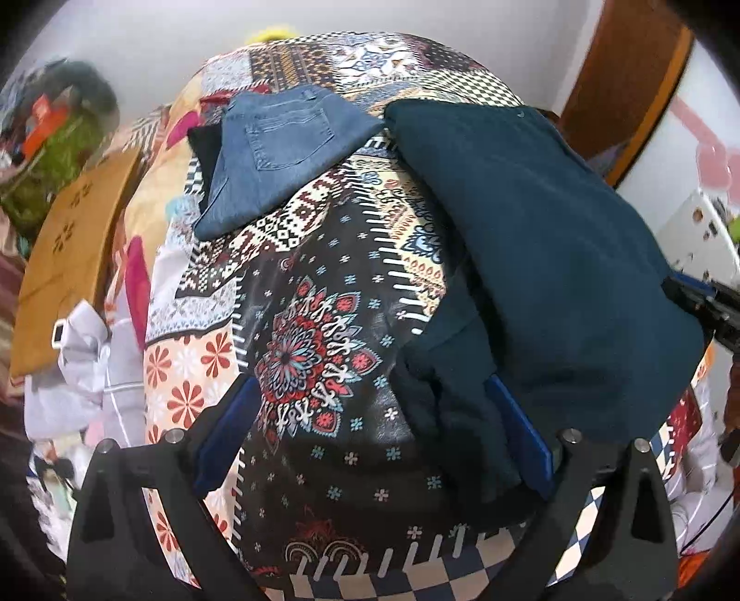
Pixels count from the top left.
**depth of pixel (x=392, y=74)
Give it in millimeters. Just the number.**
474

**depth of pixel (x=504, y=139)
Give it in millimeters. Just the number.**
200

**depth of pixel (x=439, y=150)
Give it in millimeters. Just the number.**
187

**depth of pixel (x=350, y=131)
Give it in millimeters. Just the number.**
290

